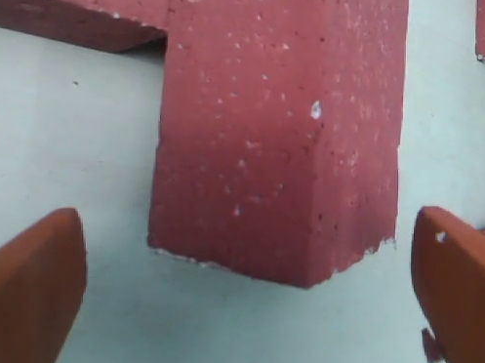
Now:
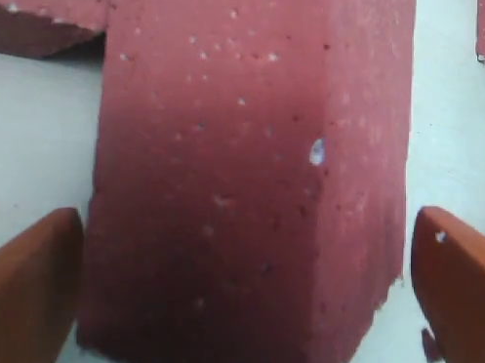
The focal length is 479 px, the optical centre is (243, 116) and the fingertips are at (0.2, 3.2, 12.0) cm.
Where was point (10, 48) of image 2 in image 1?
[96, 44]
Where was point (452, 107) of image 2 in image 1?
[452, 101]
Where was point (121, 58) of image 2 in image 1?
[179, 47]
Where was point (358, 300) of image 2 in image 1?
[349, 230]
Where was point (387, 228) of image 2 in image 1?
[378, 191]
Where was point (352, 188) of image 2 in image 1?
[344, 144]
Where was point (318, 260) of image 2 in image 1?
[316, 182]
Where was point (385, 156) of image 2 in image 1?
[376, 133]
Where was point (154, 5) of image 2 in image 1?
[202, 10]
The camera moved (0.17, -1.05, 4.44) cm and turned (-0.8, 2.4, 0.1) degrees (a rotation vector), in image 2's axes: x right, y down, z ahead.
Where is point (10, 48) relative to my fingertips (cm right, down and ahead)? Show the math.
In image 1: (96, 44)
Lens distortion: small
With the camera's turn undone = (96, 44) rotated by (0.8, -2.4, -0.1) degrees = (73, 36)
Parallax in x = 73 − 10 = 63 px
Pixels from centre = 73 − 243 = -170 px
Depth = (focal length × move right − pixels from centre × move ahead) / parallax = (479 × 0.17 − (-170) × 4.44) / 63 = (81.43 − (-754.8)) / 63 = 836.23 / 63 = 13.3 cm
Right of the camera = (x − centre x) × depth / focal length = (10 − 243) × 13.3 / 479 = -6.5 cm
Down from the camera = (y − centre y) × depth / focal length = (48 − 116) × 13.3 / 479 = -1.9 cm
From the fingertips = (right, down, depth) − fingertips = (-6.5, -1.9, 13.3) − (0.2, 3.2, 12.0) = (-6.7, -5.1, 1.3) cm
Would closing now pinch that exact spot? no
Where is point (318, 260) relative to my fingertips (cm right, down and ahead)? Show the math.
In image 1: (316, 182)
Lens distortion: small
With the camera's turn undone = (316, 182) rotated by (0.8, -2.4, -0.1) degrees = (296, 175)
Parallax in y = 175 − 260 = -85 px
Pixels from centre = 175 − 116 = 59 px
Depth = (focal length × move down − pixels from centre × move ahead) / parallax = (479 × (-1.05) − 59 × 4.44) / (-85) = (-502.95 − 261.96) / (-85) = -764.91 / (-85) = 9.0 cm
Right of the camera = (x − centre x) × depth / focal length = (318 − 243) × 9.0 / 479 = 1.4 cm
Down from the camera = (y − centre y) × depth / focal length = (260 − 116) × 9.0 / 479 = 2.7 cm
From the fingertips = (right, down, depth) − fingertips = (1.4, 2.7, 9.0) − (0.2, 3.2, 12.0) = (1.2, -0.5, -3.0) cm
Would closing now pinch that exact spot? maybe
